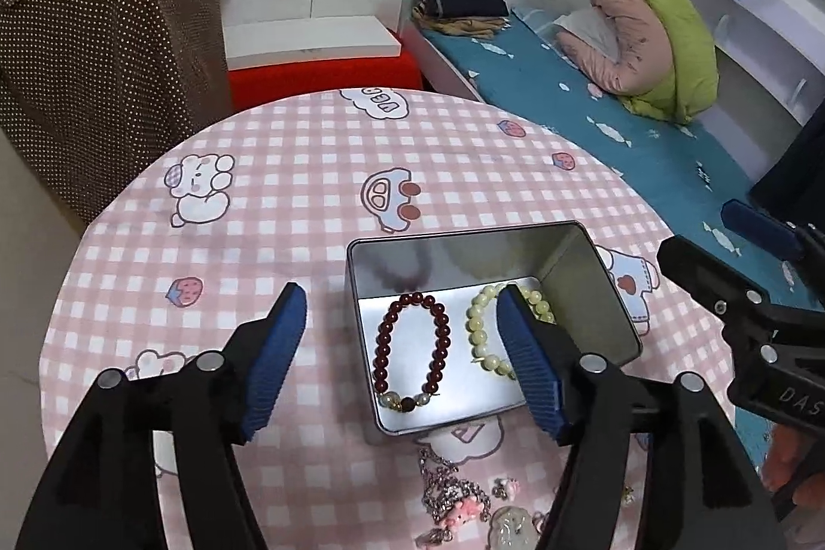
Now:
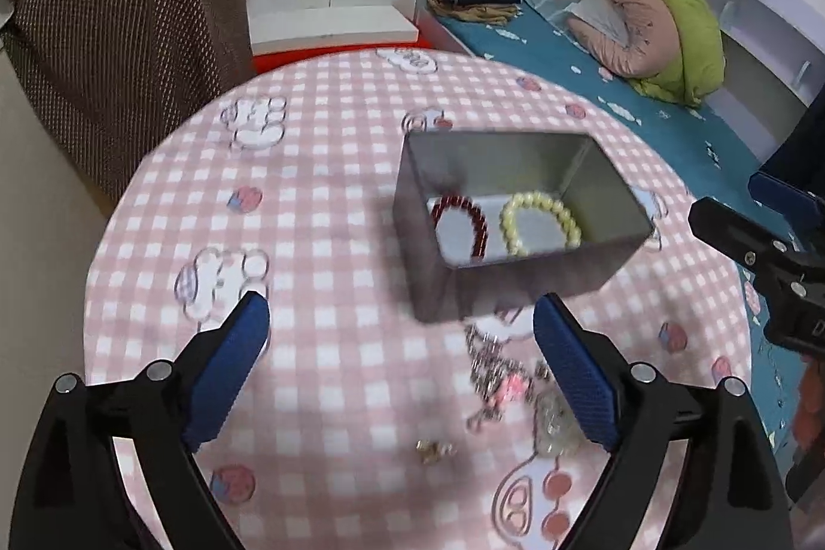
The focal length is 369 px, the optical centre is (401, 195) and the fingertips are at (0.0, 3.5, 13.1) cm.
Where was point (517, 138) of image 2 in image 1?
[490, 232]
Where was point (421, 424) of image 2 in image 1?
[369, 543]
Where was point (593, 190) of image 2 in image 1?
[575, 274]
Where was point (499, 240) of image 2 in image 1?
[464, 344]
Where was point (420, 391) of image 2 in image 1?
[368, 512]
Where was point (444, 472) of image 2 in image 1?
out of view
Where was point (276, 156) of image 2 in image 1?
[219, 235]
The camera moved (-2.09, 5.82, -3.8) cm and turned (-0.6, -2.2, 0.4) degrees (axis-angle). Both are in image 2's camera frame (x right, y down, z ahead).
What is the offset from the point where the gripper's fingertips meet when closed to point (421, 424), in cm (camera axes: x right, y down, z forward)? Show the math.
Match in image 1: (369, 543)
Lens distortion: too large to triangulate
Estimated depth: about 16.4 cm
Right of the camera: about 1.0 cm
Down from the camera: about 11.9 cm
Offset = (right, down, depth) - fingertips = (1.0, 11.9, 16.4) - (0.0, 3.5, 13.1) = (1.0, 8.4, 3.3) cm
Between the fingers? no
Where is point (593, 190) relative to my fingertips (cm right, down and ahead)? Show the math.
Match in image 1: (575, 274)
Lens distortion: too large to triangulate
Estimated depth: about 24.3 cm
Right of the camera: about 14.1 cm
Down from the camera: about -0.4 cm
Offset = (right, down, depth) - fingertips = (14.1, -0.4, 24.3) - (0.0, 3.5, 13.1) = (14.1, -3.9, 11.2) cm
Between the fingers? no
